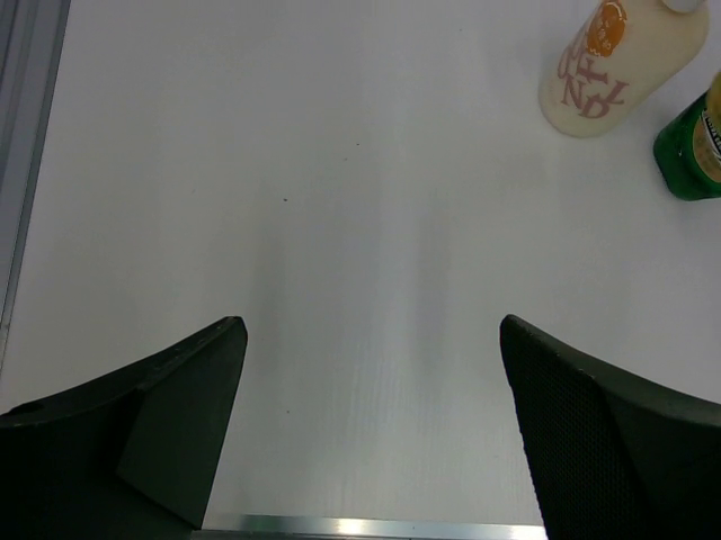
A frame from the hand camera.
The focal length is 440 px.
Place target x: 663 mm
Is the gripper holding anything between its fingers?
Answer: No, nothing.
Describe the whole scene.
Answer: A mostly empty whitish surface is seen from above, with a grey metal strip along its left side and a shiny edge at the bottom. Near the top right are a cream bottle with reddish lettering and an orange mark, and a green container that is partly cut off. Two black gripper fingers reach in from the lower left and lower right.
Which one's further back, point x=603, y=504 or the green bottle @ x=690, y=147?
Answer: the green bottle @ x=690, y=147
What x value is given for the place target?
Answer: 663 mm
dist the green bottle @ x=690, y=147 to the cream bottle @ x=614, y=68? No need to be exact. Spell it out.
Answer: one hundred sixteen millimetres
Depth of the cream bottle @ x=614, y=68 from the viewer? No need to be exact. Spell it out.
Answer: three hundred fourteen millimetres
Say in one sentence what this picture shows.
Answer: A pale tabletop seen from above, with two dark gripper fingers at the bottom and two containers near the top right corner.
